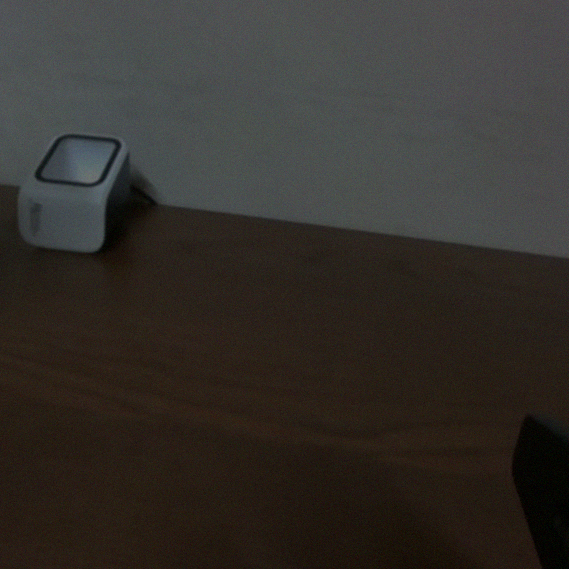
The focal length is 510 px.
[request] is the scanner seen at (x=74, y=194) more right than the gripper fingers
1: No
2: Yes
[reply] 1: No
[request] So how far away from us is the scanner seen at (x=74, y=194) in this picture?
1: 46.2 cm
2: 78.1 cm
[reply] 1: 46.2 cm
